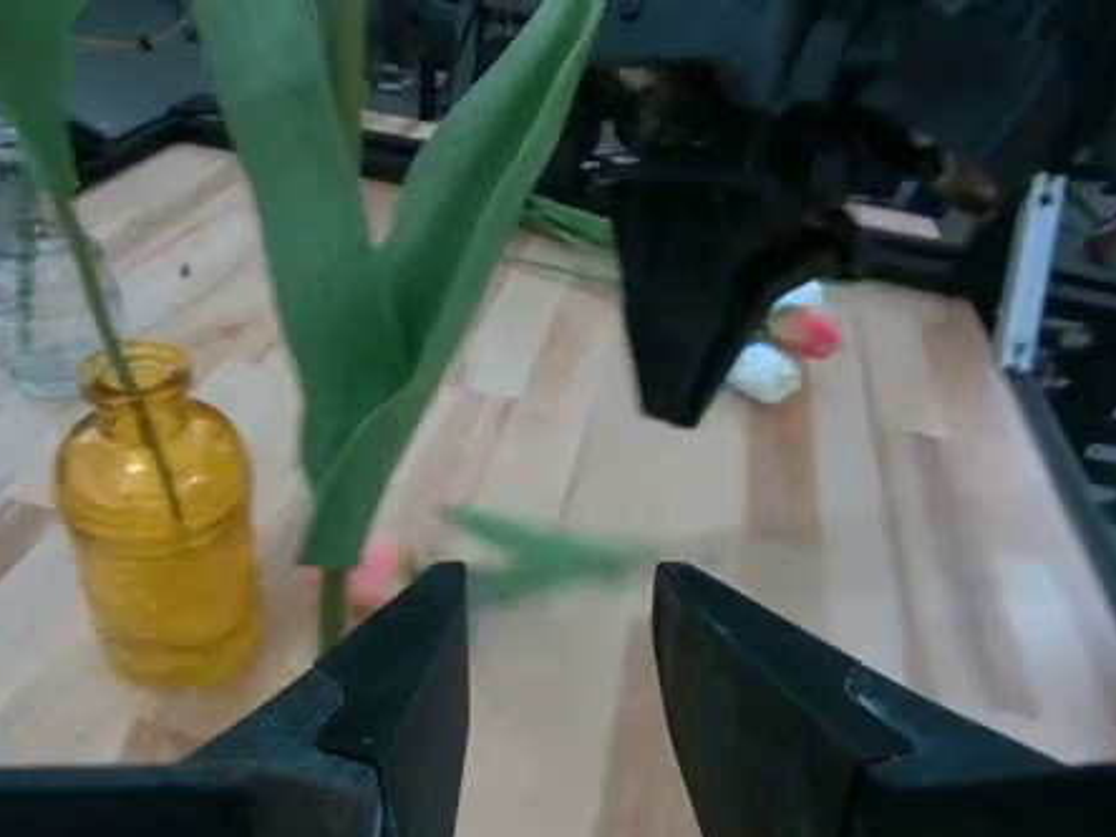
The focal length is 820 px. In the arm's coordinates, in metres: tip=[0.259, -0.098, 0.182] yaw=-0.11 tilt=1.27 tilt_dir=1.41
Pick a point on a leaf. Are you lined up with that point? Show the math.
Leaf: at (474, 172)
Where the gripper would land if lowered straight down: below the image
Gap right in the image ≈ -0.019 m
Gap up in the image ≈ 0.037 m
Image right, in the arm's axes = (cos(yaw), sin(yaw)) = (cos(-0.11), sin(-0.11)) = (0.994, -0.110)
Image up, in the arm's axes = (-sin(yaw), cos(yaw)) = (0.110, 0.994)
Move = gap right × image right + gap up × image up = -0.019 × (0.994, -0.110) + 0.037 × (0.110, 0.994) = (-0.015, 0.039) m
New position = tip + move = (0.259, -0.098) + (-0.015, 0.039) = (0.244, -0.059) m
Distance to move = √((-0.015)² + 0.039²) = 0.042 m
Lined up (within 0.02 m)? 0.042 ≥ 0.02, so no
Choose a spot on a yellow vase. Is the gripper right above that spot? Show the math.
Yellow vase: at (167, 568)
Where the gripper would land if lowered straight down: below the image
Gap right in the image ≈ -0.100 m
Gap up in the image ≈ 0.120 m
Image right, in the arm's axes = (cos(yaw), sin(yaw)) = (cos(-0.11), sin(-0.11)) = (0.994, -0.110)
Image up, in the arm's axes = (-sin(yaw), cos(yaw)) = (0.110, 0.994)
Move = gap right × image right + gap up × image up = -0.100 × (0.994, -0.110) + 0.120 × (0.110, 0.994) = (-0.086, 0.130) m
New position = tip + move = (0.259, -0.098) + (-0.086, 0.130) = (0.173, 0.032) m
Distance to move = √((-0.086)² + 0.130²) = 0.156 m
Lined up (within 0.02 m)? 0.156 ≥ 0.02, so no
